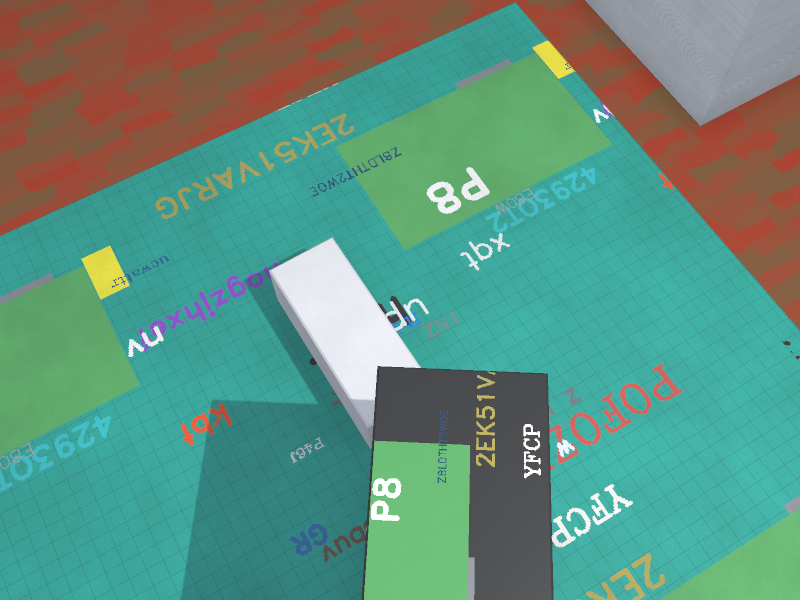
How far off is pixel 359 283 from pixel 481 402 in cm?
18.0

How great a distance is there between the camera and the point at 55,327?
0.505 meters

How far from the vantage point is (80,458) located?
0.470 meters

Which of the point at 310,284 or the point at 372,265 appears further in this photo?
the point at 372,265

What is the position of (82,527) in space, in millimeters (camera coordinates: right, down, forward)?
(-165, 118, 453)

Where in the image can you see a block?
(340, 327)

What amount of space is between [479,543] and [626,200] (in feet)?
1.024

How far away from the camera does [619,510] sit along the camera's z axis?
17.85 inches

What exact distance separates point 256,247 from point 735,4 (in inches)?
37.94

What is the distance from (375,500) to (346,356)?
0.168m

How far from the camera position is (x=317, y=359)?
481 millimetres

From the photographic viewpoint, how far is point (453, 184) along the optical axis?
545 millimetres

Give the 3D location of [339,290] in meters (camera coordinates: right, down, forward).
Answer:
(-0.033, -0.005, 0.470)

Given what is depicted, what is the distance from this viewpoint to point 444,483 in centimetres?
29.3

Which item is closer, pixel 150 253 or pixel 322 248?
pixel 322 248

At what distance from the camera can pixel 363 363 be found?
1.479 ft

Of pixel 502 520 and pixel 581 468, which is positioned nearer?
pixel 502 520

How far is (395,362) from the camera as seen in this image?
451 mm
